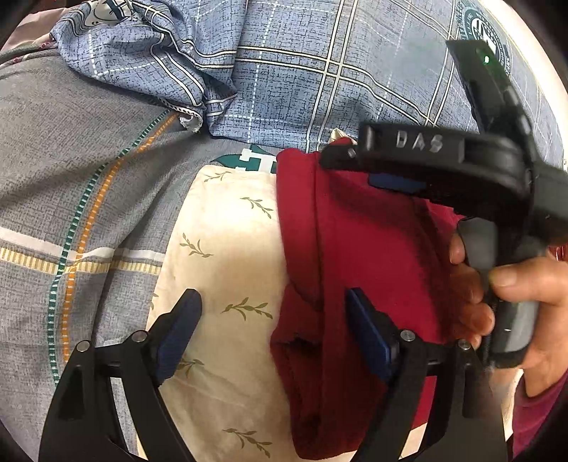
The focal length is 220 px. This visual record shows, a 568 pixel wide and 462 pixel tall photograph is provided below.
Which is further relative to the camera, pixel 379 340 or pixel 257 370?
pixel 257 370

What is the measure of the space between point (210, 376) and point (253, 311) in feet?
0.14

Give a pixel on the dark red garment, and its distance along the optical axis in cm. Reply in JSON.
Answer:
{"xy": [355, 256], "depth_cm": 12.6}

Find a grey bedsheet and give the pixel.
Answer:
[71, 185]

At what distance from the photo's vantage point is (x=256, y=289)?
12.2cm

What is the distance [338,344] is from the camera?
0.09m

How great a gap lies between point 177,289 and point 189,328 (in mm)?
32

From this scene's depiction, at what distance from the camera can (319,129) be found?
0.23 metres

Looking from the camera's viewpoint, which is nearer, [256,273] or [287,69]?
[256,273]

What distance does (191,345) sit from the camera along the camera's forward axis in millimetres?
98

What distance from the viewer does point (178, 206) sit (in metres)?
0.15

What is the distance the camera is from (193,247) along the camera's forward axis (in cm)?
13.4

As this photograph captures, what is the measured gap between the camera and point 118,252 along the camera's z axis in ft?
0.40

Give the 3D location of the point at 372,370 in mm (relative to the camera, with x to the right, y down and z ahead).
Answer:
(40, 56, 70)

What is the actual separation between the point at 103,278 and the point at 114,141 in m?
0.09

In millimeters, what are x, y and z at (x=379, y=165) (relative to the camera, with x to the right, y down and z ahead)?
(49, -31, 90)

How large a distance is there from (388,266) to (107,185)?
185 mm

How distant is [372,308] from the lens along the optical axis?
89mm

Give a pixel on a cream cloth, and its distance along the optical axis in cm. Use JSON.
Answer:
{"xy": [227, 249], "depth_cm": 13.6}

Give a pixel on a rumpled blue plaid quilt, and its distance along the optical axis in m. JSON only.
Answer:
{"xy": [302, 78], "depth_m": 0.188}

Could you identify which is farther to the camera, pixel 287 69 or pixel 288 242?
pixel 287 69
